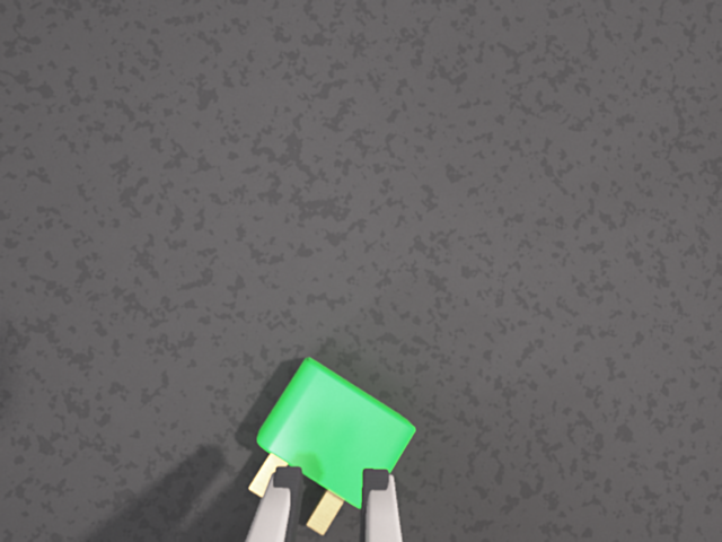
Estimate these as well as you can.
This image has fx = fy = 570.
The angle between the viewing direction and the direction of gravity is 8 degrees.
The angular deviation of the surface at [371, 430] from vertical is 90 degrees.
